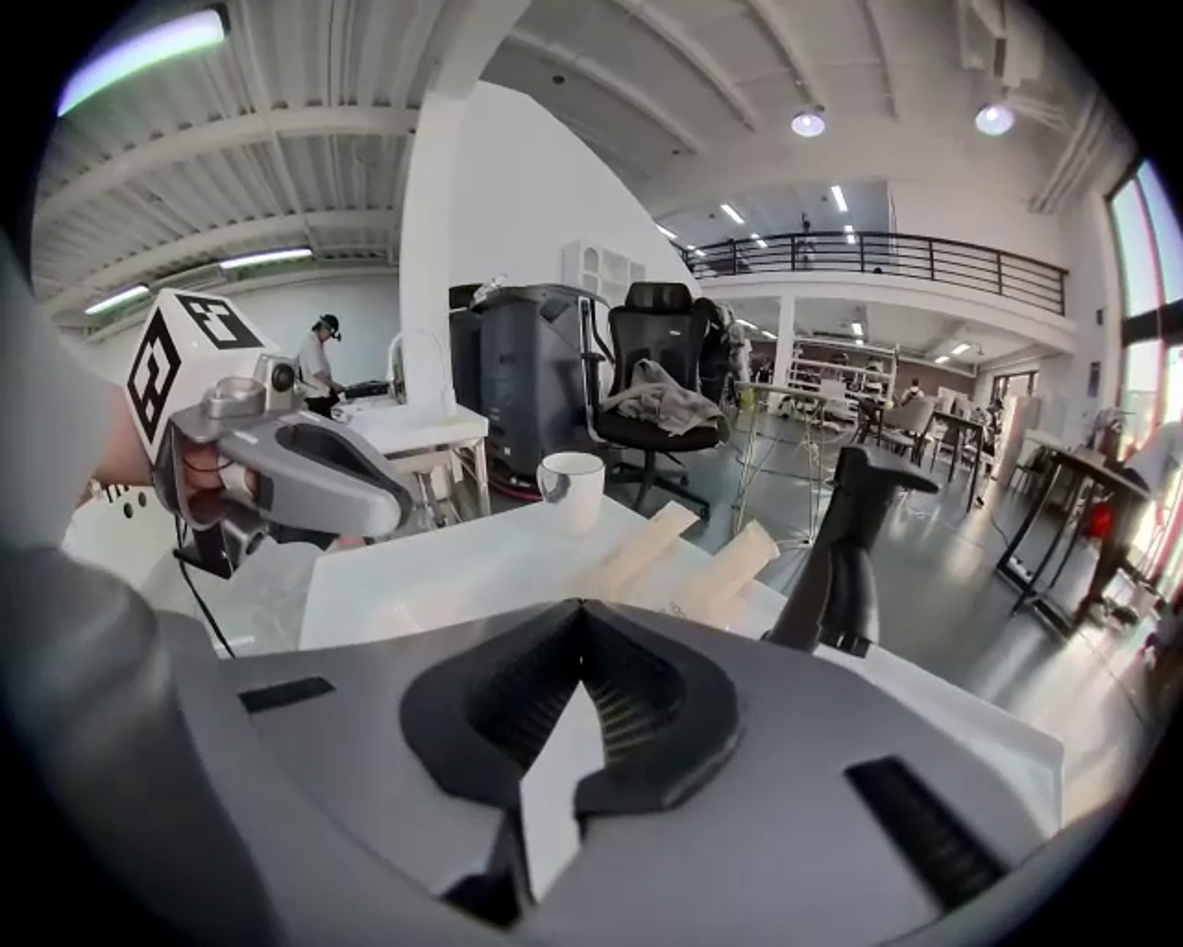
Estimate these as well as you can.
the packs at (642,548) to the cup at (570,491) straight line: 103 mm
the cup real width: 74 mm
